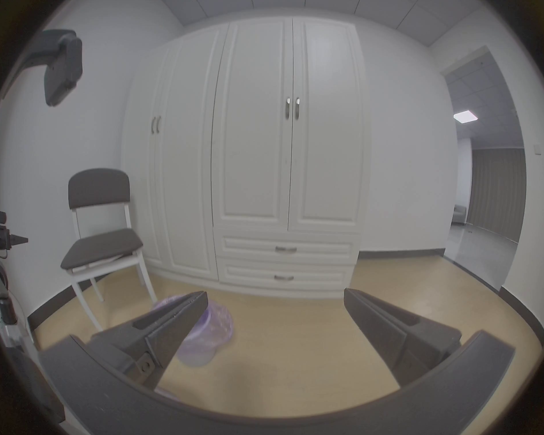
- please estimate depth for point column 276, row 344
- 54.0cm.
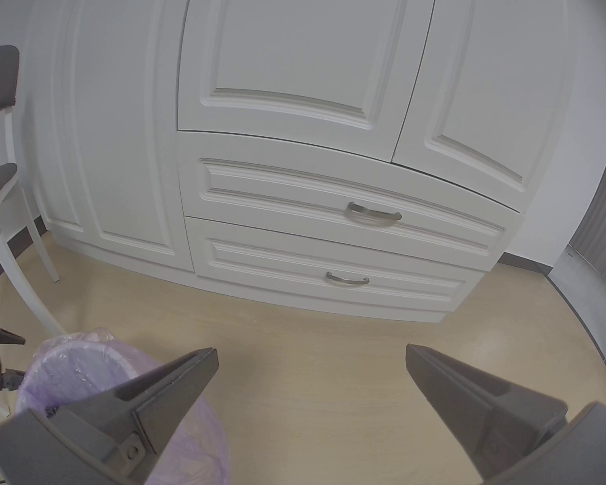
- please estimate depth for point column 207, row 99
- 29.2cm.
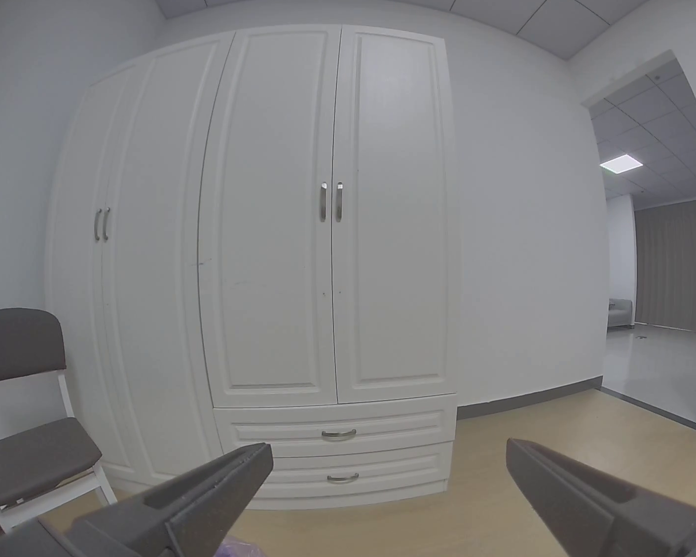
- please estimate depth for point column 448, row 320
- 74.4cm.
